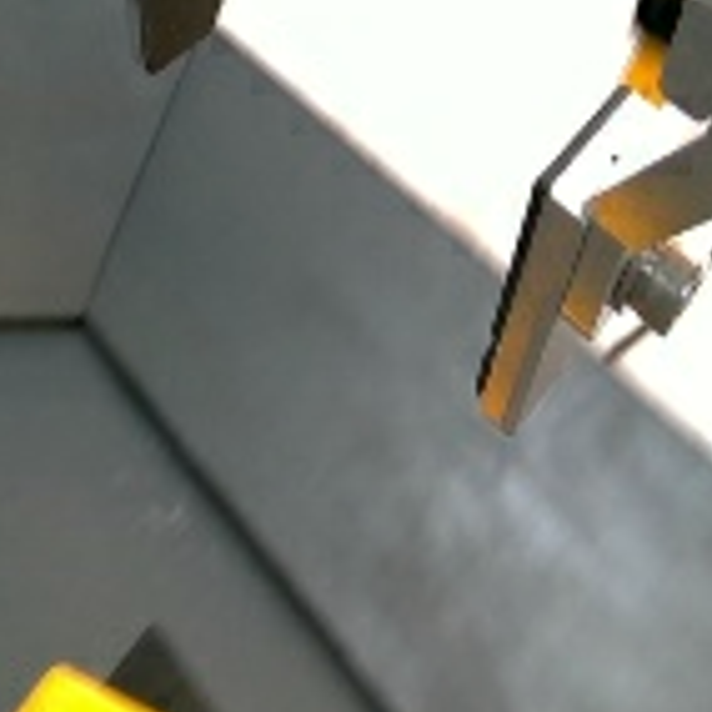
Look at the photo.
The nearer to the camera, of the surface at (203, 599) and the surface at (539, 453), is the surface at (203, 599).
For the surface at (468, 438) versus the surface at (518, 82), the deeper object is the surface at (518, 82).
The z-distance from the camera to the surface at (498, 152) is 0.619 meters.
